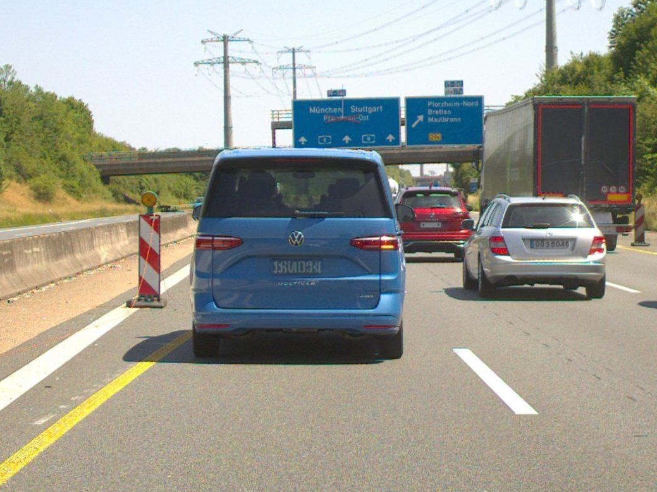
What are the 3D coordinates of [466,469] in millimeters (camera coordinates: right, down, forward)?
(744, 1198, 11695)

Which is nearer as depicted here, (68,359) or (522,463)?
(522,463)

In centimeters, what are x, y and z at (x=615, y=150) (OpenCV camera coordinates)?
(707, -233, 5330)

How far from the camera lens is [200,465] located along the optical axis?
11923 millimetres

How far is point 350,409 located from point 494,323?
32.0 ft

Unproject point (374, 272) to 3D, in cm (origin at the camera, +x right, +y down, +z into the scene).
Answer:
(39, 22, 1843)

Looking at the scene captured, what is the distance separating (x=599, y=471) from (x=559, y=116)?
41.6 m

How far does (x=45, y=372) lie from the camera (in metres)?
17.5

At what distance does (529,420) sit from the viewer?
46.7 feet

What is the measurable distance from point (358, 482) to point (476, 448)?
173cm

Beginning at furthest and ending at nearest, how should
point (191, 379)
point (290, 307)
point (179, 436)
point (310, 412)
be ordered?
point (290, 307) > point (191, 379) > point (310, 412) > point (179, 436)

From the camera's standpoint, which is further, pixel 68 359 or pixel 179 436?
pixel 68 359

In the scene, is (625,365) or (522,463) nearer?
(522,463)

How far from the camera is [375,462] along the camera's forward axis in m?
12.0

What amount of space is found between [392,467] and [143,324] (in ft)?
39.0

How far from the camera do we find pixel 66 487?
434 inches

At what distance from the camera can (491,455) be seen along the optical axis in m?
12.4

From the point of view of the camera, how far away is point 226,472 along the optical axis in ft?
37.7

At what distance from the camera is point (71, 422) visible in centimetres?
1393

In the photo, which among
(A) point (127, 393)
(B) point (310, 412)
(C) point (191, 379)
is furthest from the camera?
(C) point (191, 379)

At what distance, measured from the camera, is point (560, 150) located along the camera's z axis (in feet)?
174

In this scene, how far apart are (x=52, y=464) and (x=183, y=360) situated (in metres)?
7.16

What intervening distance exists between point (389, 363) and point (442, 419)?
14.4ft
